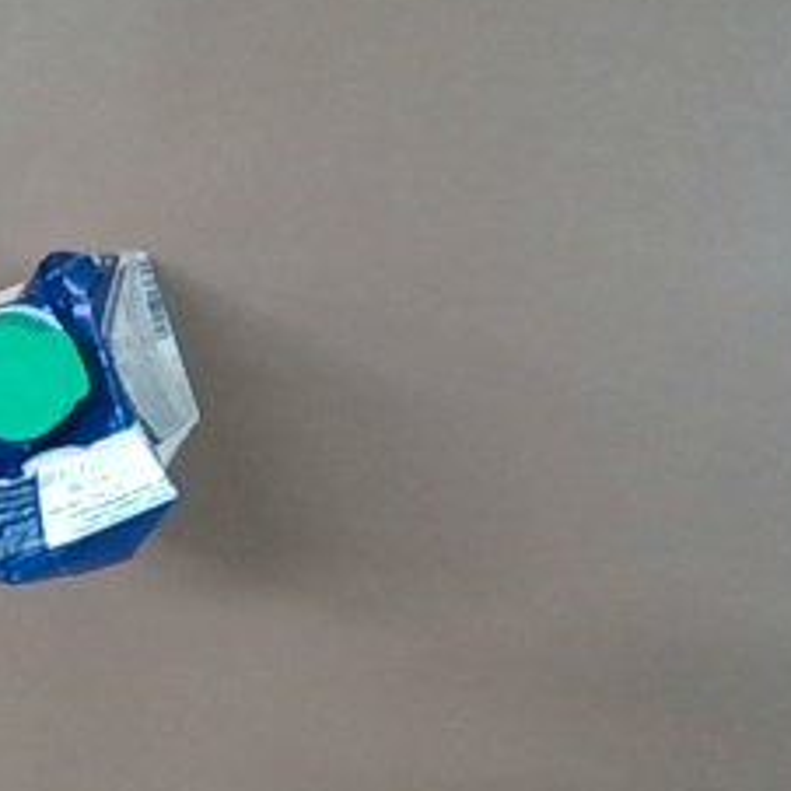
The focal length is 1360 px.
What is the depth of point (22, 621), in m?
0.551
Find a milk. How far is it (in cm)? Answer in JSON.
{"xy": [36, 414], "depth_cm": 33.3}
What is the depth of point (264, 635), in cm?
55.2
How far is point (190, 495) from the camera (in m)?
0.544
